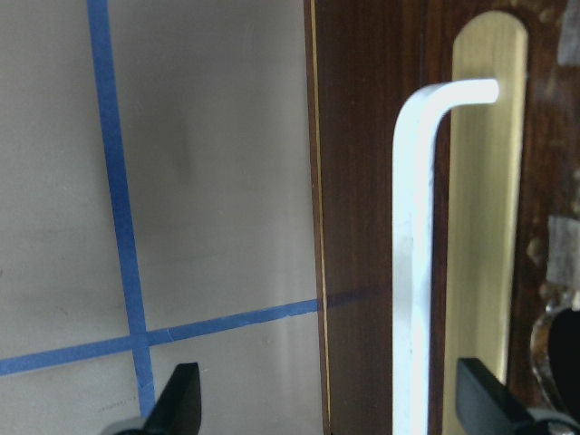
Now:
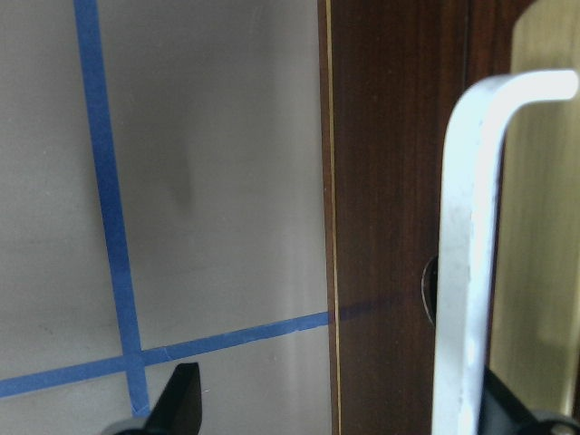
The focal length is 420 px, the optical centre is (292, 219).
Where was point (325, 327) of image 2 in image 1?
[315, 313]
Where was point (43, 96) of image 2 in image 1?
[62, 102]
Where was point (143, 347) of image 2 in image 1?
[148, 328]
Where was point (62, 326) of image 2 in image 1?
[76, 308]
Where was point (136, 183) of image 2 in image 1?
[142, 179]
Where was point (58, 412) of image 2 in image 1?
[71, 387]
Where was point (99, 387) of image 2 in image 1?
[108, 364]
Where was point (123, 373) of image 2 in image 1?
[130, 352]
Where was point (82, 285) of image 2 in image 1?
[93, 270]
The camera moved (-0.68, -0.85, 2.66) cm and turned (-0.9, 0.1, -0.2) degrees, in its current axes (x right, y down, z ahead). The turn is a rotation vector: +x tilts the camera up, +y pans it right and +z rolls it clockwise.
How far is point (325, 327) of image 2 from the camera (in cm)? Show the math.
Match in image 1: (315, 313)
Lens distortion: small
With the camera's turn undone = (315, 313) rotated by (0.9, -0.1, 0.2) degrees = (314, 306)
Parallax in y = 306 - 327 = -21 px
Pixels from centre = 306 - 219 = 87 px
Depth = (focal length · move down - pixels from centre · move ahead) / parallax = (420 · (-0.85) - 87 · 2.66) / (-21) = (-357 - 231.42) / (-21) = -588.42 / (-21) = 28.0 cm
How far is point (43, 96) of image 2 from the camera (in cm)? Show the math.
Match in image 1: (62, 102)
Lens distortion: small
With the camera's turn undone = (62, 102) rotated by (0.9, -0.1, 0.2) degrees = (60, 94)
Parallax in x = 60 - 43 = 17 px
Pixels from centre = 60 - 292 = -232 px
Depth = (focal length · move right - pixels from centre · move ahead) / parallax = (420 · (-0.68) - (-232) · 2.66) / 17 = (-285.6 - (-617.12)) / 17 = 331.52 / 17 = 19.5 cm
